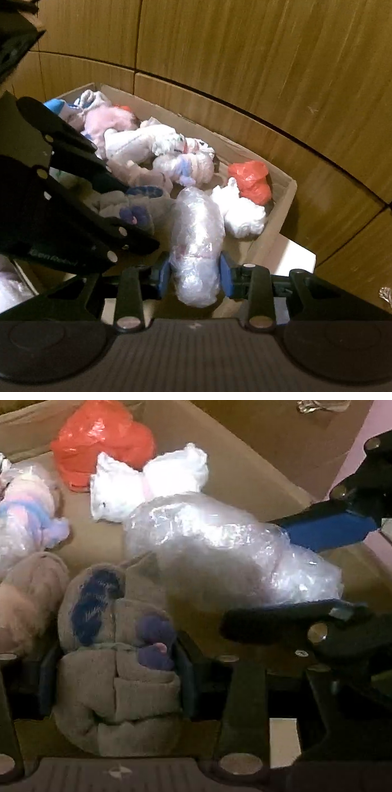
- the spot at pixel (119,643) observed depth: 121 millimeters
- the spot at pixel (117,620) observed depth: 125 millimeters
- the spot at pixel (143,482) observed depth: 180 millimeters
- the spot at pixel (330,713) observed depth: 81 millimeters
- the spot at pixel (84,678) observed depth: 114 millimeters
- the spot at pixel (316,423) observed depth: 362 millimeters
